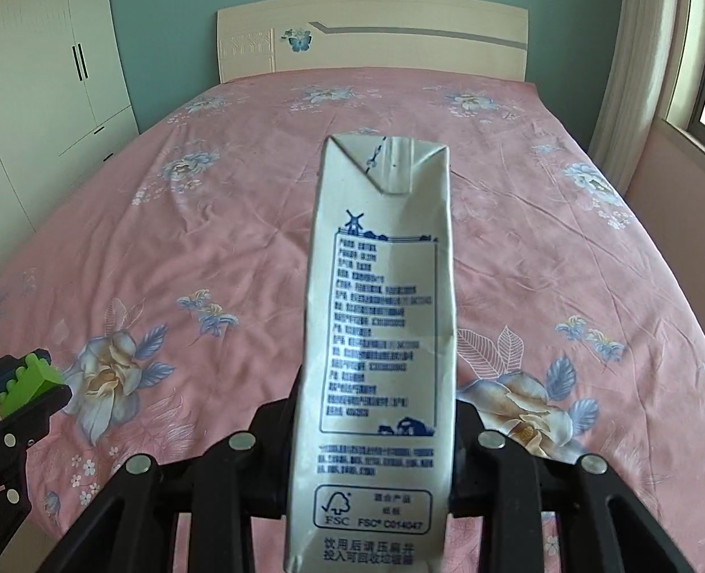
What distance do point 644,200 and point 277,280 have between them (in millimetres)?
1789

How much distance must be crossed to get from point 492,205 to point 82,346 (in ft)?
2.850

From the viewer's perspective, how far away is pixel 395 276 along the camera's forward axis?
0.084 m

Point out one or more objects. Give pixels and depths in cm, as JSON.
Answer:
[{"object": "bed", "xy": [567, 271], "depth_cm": 55.4}]

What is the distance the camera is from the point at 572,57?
1.386 meters

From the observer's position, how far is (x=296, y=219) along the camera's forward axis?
2.285 ft

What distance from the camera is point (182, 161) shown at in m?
0.978

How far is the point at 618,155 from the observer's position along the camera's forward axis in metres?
1.353

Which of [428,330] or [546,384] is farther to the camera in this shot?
[546,384]

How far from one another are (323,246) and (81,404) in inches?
22.19

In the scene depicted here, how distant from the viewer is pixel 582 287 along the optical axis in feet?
1.722

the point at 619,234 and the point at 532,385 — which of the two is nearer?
the point at 532,385

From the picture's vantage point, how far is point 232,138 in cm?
106.8

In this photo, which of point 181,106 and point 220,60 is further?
point 220,60

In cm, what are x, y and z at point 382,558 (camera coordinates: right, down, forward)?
(0.6, 6.1, 6.1)

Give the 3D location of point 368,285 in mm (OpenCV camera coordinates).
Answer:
(4, 0, 83)

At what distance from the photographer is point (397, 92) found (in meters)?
1.341

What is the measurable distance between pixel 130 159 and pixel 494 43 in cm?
183.9
